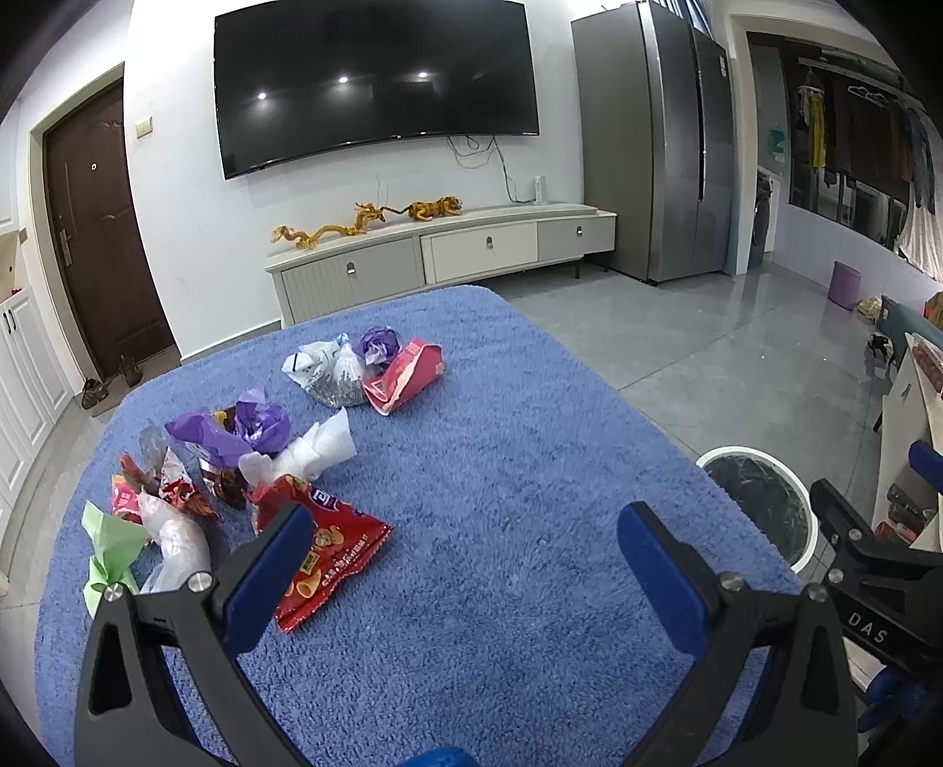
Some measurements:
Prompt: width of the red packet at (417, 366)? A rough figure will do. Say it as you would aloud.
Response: three centimetres

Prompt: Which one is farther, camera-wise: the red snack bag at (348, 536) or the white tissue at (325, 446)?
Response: the white tissue

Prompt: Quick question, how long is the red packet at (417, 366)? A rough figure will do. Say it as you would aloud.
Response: eight centimetres

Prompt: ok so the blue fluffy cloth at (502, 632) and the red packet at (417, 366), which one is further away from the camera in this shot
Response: the red packet

